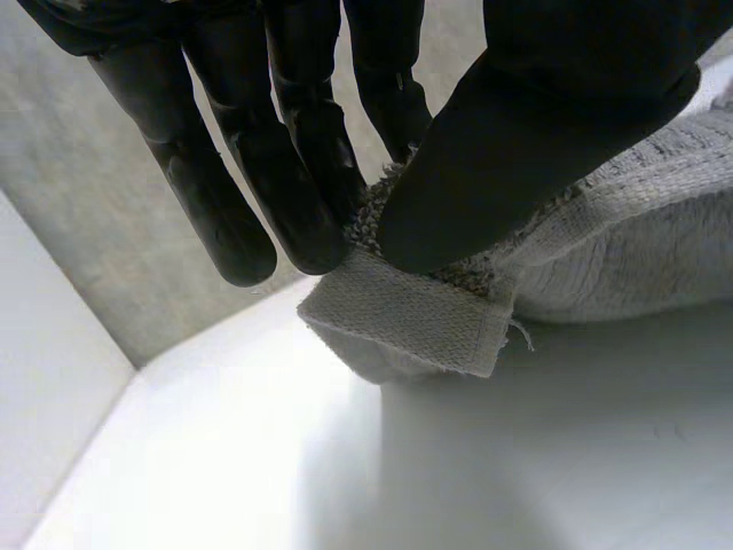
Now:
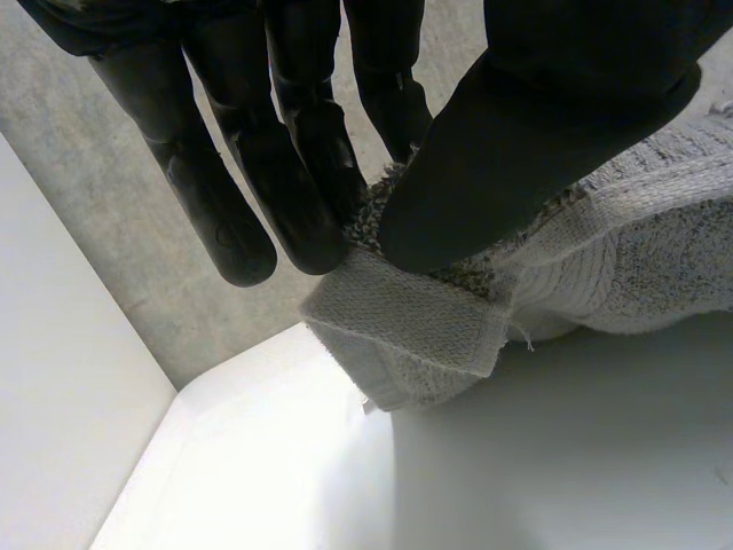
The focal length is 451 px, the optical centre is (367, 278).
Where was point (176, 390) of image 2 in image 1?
[136, 368]
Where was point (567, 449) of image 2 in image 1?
[526, 413]
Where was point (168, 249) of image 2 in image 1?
[124, 222]
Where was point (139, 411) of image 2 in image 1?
[94, 392]
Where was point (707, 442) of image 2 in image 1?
[667, 400]
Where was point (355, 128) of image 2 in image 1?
hidden
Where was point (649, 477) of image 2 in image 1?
[609, 437]
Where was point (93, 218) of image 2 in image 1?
[39, 189]
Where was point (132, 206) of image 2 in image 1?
[82, 176]
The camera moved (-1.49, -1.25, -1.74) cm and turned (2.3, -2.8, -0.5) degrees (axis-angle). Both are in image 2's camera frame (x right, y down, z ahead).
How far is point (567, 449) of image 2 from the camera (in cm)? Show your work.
Match in image 1: (526, 413)
Lens distortion: small
Corrected for the turn = (526, 413) rotated by (-2.3, 2.8, 0.5) degrees = (552, 437)
Disparity in x = 552 - 567 = -15 px
Pixels from centre = 552 - 367 = 185 px
Depth = (focal length * move right - pixels from centre * move ahead) / disparity = (451 * (-1.49) - 185 * (-1.74)) / (-15) = (-671.99 - (-321.9)) / (-15) = -350.09 / (-15) = 23.3 cm
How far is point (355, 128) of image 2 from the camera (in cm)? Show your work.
Match in image 1: hidden, so can't triangulate
Estimated depth ≈ 63.6 cm
